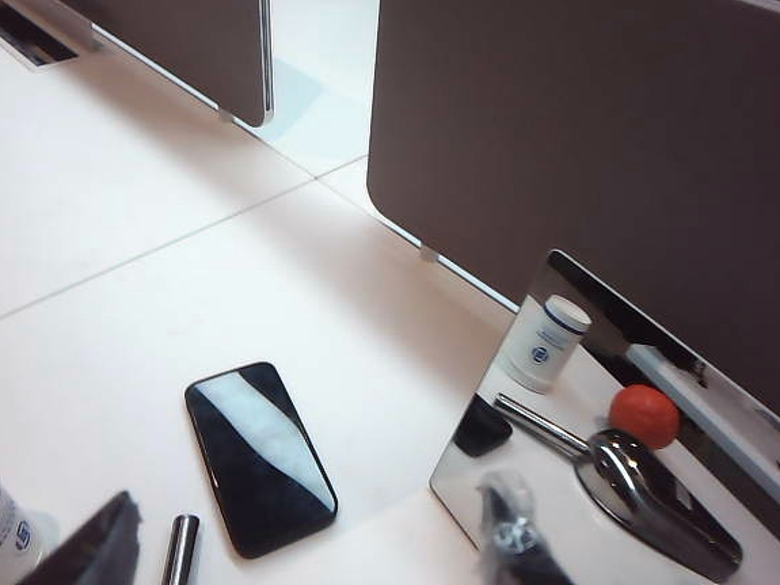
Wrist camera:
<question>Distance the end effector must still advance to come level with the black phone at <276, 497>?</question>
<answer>23.7 cm.</answer>
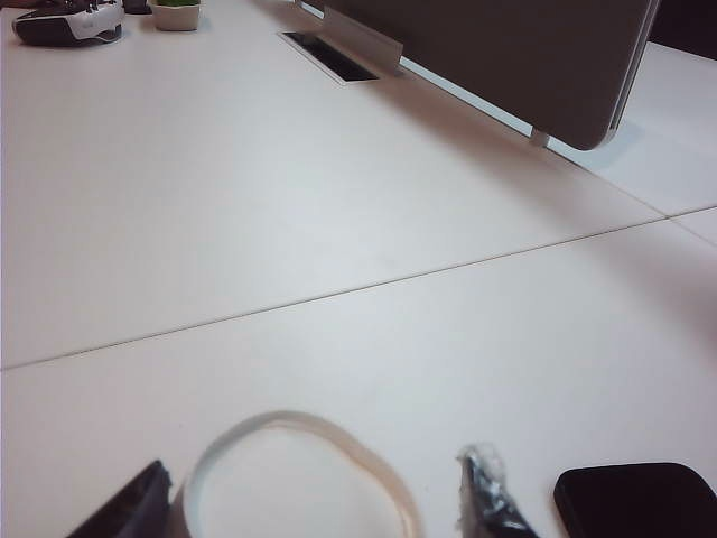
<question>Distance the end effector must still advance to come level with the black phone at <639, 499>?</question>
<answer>9.6 cm.</answer>
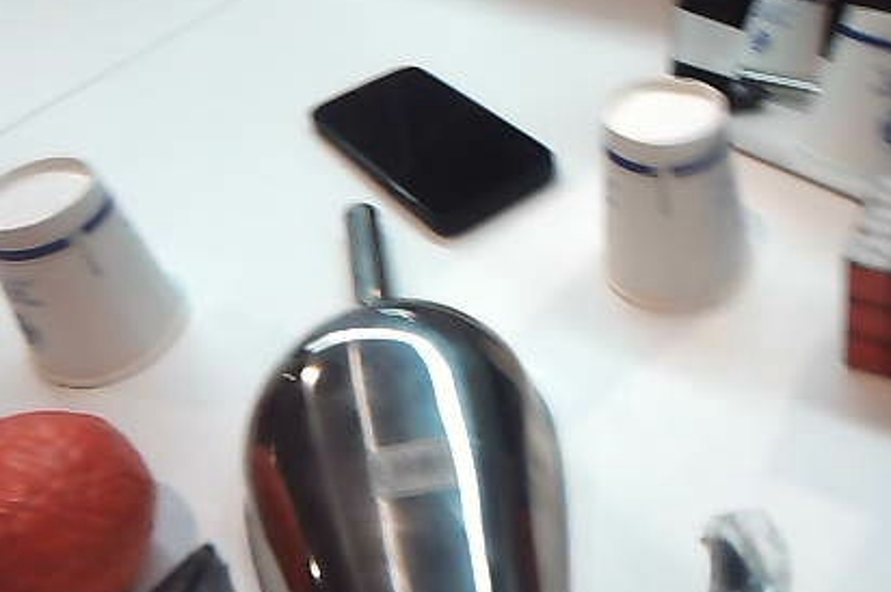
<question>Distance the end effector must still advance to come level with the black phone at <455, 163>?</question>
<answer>39.8 cm.</answer>
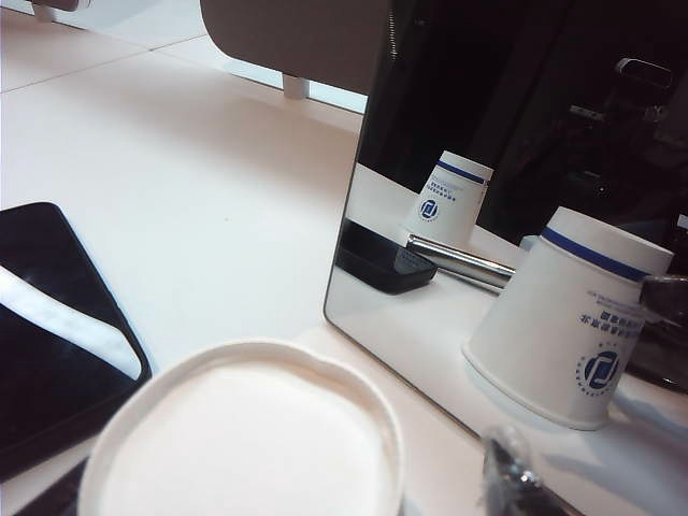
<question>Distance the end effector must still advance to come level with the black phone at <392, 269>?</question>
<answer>11.1 cm.</answer>
